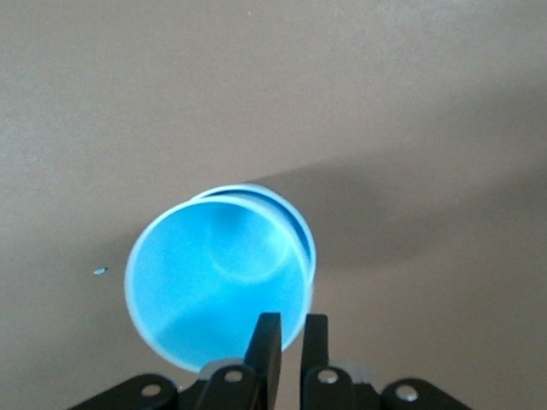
How far laterally do the gripper fingers have to travel to be aligned with the brighter blue cup at (227, 257)? Reply in plain English. Approximately 1.9 inches to the left.
What's the approach-axis offset to the brighter blue cup at (227, 257) from the fingertips? Reply in plain English. The brighter blue cup at (227, 257): 5.2 inches.
How far do you have to raise or lower the gripper, in its own frame, to point straight at the brighter blue cup at (227, 257)? Reply in plain English. Target offset 0.1 inches up.
